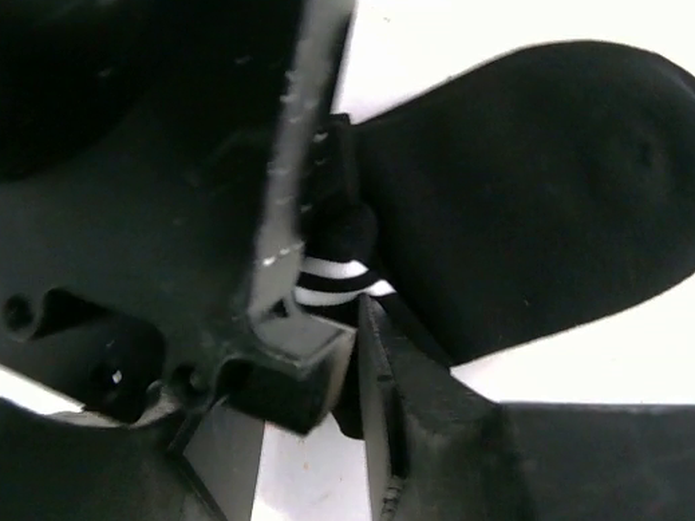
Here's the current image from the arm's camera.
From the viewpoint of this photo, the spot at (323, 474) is 16 cm away.
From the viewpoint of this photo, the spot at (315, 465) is 16 cm away.
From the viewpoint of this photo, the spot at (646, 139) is 15 cm away.
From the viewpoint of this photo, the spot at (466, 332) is 15 cm away.
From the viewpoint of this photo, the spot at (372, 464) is 9 cm away.
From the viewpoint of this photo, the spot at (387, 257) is 15 cm away.
